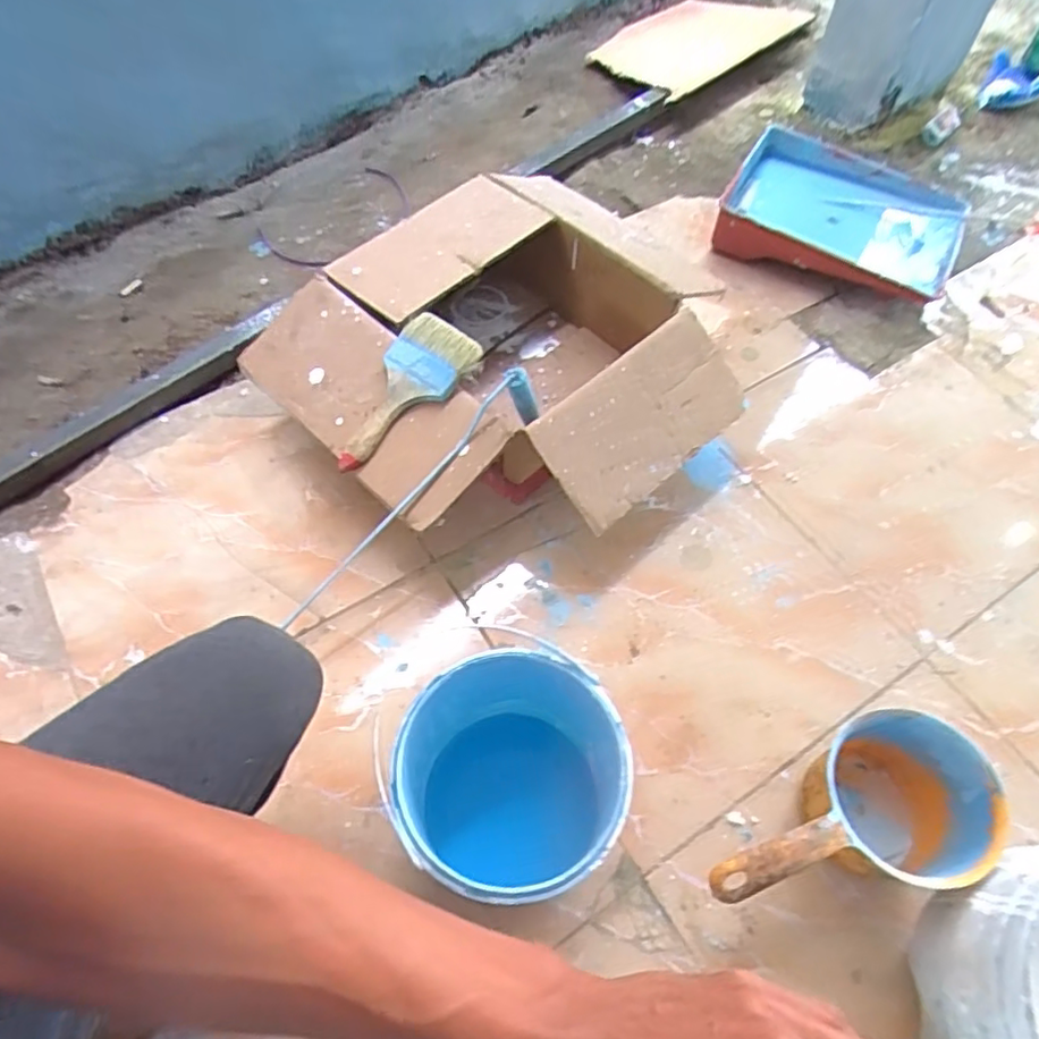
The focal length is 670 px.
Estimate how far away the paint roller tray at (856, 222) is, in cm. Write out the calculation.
Edge pixels: (728, 185), (956, 261)
Actual size ~ 39.2 cm
Size in the image = sqrt((956 - 728)**2 + (261 - 185)**2) = 240 px
Depth = focal length * actual size / size in the image = 670 * 39.2 / 240 = 109.4 cm
